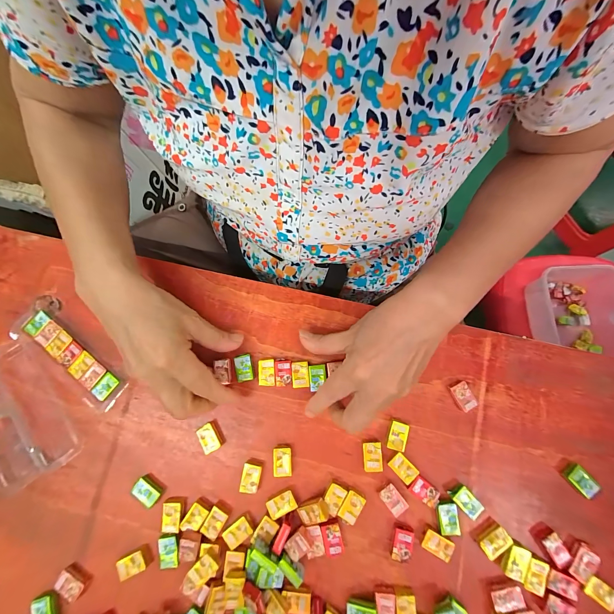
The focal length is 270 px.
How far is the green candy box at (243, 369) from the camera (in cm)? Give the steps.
Opposite edges: (241, 354), (246, 382)
Physical span ≈ 2.8 cm
Apparent span = √((246 - 241)² + (382 - 354)²) = 28 px
Distance from the camera = focal length × physical span / apparent span = 270 × 2.8 / 28 = 27.0 cm
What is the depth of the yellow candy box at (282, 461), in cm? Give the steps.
Opposite edges: (282, 445), (282, 477)
Physical span ≈ 3.1 cm
Apparent span = 477 - 445 = 32 px
Distance from the camera = focal length × physical span / apparent span = 270 × 3.1 / 32 = 26.2 cm
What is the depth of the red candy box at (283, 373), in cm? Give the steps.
Opposite edges: (282, 359), (283, 386)
Physical span ≈ 2.8 cm
Apparent span = √((283 - 282)² + (386 - 359)²) = 27 px
Distance from the camera = focal length × physical span / apparent span = 270 × 2.8 / 27 = 28.0 cm
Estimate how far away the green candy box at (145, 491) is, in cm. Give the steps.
Opposite edges: (136, 480), (158, 501)
Physical span ≈ 2.9 cm
Apparent span = √((158 - 136)² + (501 - 480)²) = 30 px
Distance from the camera = focal length × physical span / apparent span = 270 × 2.9 / 30 = 26.1 cm
